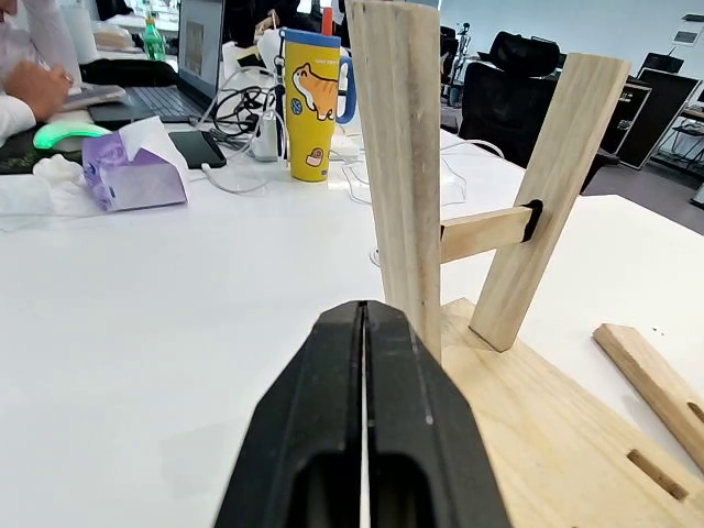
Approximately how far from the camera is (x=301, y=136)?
50.6cm

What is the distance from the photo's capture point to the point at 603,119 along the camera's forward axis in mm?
187

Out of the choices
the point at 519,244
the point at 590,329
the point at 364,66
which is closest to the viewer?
the point at 364,66

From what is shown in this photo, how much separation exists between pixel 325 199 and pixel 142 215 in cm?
23.9

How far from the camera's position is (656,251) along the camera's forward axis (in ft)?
1.508

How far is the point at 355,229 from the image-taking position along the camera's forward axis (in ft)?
1.433

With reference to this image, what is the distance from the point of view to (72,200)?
0.422 m

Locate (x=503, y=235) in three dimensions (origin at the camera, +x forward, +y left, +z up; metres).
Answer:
(0.206, -0.089, 0.032)

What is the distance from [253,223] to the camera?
1.394 ft

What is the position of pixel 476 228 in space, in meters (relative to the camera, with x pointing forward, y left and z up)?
(0.187, -0.066, 0.033)

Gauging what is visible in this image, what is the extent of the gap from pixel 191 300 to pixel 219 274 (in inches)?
1.74

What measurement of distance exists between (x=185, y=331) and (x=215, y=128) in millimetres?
593

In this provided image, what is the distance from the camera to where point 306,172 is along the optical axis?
0.536m

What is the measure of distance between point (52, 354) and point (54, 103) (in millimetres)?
666

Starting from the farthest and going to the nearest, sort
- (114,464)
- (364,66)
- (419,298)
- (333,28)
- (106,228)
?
1. (333,28)
2. (106,228)
3. (114,464)
4. (419,298)
5. (364,66)

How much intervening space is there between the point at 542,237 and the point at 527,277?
0.032 meters

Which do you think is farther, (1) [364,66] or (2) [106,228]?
(2) [106,228]

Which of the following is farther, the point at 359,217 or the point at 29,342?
the point at 359,217

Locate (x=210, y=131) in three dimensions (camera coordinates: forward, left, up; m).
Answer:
(0.664, 0.296, 0.311)

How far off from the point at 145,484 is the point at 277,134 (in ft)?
1.787

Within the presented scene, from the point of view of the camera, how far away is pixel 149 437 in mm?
205

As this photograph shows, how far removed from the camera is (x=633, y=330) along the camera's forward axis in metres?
0.298
